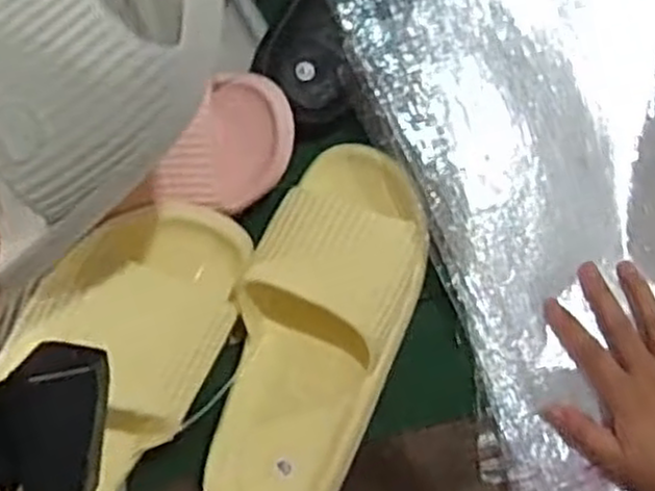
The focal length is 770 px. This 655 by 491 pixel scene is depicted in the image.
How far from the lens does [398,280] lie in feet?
1.725

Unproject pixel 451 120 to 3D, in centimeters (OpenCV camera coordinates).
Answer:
(8.2, -8.3, 50.3)

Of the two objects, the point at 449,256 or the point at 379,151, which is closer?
the point at 449,256

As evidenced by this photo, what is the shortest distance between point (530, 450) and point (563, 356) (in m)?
0.064

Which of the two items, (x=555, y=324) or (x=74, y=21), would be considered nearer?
(x=74, y=21)

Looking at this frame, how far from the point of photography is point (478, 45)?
0.511 m

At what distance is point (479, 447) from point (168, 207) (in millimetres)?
252

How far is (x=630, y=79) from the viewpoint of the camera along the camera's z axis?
51.1 cm

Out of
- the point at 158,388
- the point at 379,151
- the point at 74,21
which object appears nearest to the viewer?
the point at 74,21

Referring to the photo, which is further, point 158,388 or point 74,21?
point 158,388

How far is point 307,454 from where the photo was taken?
0.524 m

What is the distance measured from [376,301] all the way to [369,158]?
112 mm

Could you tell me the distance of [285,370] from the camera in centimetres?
53.9

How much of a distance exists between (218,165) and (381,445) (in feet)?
0.697

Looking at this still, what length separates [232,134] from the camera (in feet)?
1.772

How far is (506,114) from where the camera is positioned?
0.511 m

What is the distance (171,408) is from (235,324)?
0.074 metres

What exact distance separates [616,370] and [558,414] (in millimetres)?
47

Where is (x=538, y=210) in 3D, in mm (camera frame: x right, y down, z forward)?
(142, -23, 506)

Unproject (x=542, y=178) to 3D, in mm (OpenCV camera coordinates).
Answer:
(145, -45, 509)

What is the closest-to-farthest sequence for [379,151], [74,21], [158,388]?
[74,21] → [158,388] → [379,151]

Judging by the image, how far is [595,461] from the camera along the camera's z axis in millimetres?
479

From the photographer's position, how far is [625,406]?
47.4cm
